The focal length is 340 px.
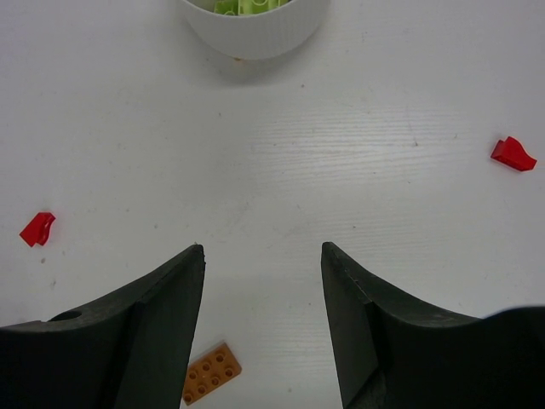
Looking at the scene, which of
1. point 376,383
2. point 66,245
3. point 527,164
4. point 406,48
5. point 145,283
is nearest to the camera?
point 376,383

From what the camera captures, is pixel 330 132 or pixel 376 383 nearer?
pixel 376 383

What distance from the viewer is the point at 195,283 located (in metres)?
0.132

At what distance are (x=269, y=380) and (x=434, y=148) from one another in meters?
0.276

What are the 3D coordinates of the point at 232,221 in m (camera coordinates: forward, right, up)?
(0.335, -0.042, -0.015)

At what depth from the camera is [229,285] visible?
0.333m

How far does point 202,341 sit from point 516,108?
0.379m

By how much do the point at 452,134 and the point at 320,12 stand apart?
16.7cm

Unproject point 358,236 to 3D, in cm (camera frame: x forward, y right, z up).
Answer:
(32.5, 8.1, -2.8)

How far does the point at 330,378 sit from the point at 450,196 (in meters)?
0.210

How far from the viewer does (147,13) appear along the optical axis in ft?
1.143

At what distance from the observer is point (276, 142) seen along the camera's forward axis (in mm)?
333

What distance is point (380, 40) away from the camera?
0.328 m

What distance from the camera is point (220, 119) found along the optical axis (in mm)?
339

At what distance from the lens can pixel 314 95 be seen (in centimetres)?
33.2

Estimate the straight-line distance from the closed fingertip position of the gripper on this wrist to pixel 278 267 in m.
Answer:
0.185

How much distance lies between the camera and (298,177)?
0.331m

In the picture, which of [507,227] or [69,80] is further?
[69,80]

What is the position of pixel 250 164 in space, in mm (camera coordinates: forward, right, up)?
(335, -23, 42)

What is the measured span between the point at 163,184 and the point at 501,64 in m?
0.350

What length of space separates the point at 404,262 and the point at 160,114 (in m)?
0.284

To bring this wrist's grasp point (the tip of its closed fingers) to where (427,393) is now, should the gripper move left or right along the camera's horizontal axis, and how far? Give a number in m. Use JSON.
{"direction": "right", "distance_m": 0.030}

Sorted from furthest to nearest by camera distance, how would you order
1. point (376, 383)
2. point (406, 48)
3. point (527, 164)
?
point (406, 48) → point (527, 164) → point (376, 383)

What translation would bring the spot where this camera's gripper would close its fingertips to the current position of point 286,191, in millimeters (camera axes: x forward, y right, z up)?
(182, 17, 35)

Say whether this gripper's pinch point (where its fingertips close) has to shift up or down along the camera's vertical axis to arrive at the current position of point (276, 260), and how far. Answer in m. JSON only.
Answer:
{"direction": "down", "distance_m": 0.033}

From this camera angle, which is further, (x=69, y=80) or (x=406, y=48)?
(x=69, y=80)

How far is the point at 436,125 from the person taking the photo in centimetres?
32.2
